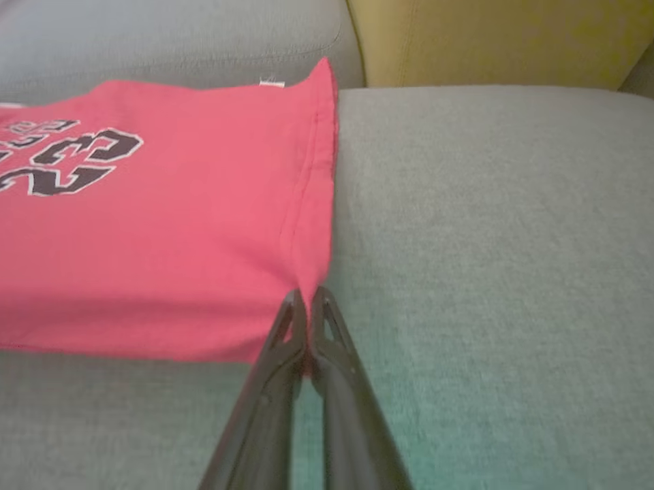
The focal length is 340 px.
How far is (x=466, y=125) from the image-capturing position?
0.26m

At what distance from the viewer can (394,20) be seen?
1.273ft

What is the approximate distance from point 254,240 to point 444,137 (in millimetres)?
168

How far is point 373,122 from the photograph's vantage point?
0.27 meters

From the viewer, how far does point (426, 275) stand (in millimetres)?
173

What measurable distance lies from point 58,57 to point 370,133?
43.4cm

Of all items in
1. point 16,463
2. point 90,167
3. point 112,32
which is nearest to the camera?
point 16,463

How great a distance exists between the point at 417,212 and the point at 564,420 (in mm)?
120

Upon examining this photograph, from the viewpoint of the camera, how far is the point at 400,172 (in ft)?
0.73

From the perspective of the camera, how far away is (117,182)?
0.20 m

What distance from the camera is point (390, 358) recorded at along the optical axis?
147 mm

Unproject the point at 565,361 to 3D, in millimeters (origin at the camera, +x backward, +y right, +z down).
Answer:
(-150, 106, 52)

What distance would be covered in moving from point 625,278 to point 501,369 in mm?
93

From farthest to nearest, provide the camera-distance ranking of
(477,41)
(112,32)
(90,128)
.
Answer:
1. (112,32)
2. (477,41)
3. (90,128)

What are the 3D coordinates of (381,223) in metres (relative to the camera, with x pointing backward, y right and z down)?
(-0.194, 0.031, -0.012)

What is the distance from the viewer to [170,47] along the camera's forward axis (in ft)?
1.36

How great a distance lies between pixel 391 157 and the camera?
9.17 inches

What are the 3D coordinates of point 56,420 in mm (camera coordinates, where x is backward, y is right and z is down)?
(-126, -114, 74)

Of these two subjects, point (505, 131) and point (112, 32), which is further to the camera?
point (112, 32)

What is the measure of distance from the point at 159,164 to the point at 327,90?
5.67 inches

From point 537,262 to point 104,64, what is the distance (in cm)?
50.7

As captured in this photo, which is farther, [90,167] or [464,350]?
[90,167]

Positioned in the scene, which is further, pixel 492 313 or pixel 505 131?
pixel 505 131
